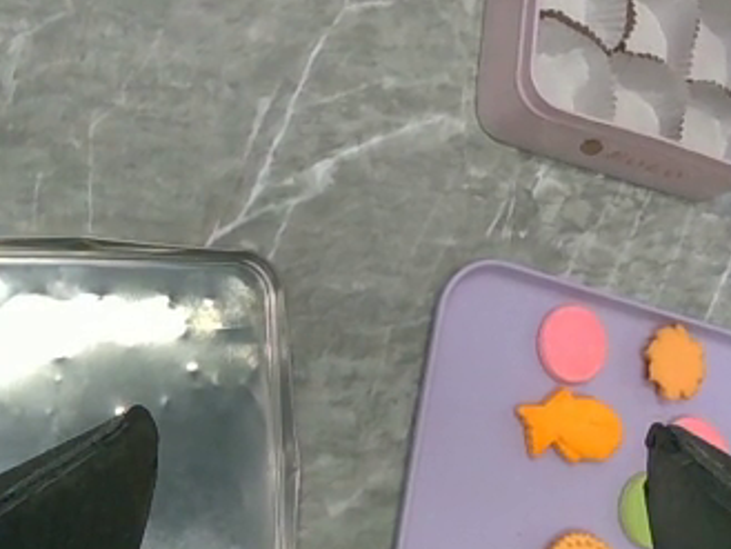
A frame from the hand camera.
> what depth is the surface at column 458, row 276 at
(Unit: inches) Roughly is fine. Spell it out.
Eighteen inches
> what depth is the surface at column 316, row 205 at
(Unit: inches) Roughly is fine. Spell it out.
Eighteen inches
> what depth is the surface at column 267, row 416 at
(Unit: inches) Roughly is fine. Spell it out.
Seventeen inches
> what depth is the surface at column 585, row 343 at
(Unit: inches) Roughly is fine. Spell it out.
Nineteen inches
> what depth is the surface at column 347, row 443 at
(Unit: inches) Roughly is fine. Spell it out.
Seventeen inches
